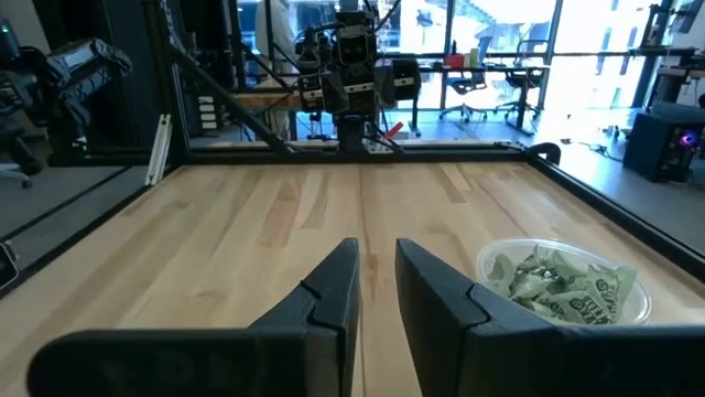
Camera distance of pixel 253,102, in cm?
167.1 cm
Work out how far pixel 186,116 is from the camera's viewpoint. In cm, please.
73.2 cm
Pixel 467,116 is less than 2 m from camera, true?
No
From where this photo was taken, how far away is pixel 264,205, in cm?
56.1 cm
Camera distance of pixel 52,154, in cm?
74.6 cm
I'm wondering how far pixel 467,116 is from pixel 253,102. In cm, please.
376.3 cm
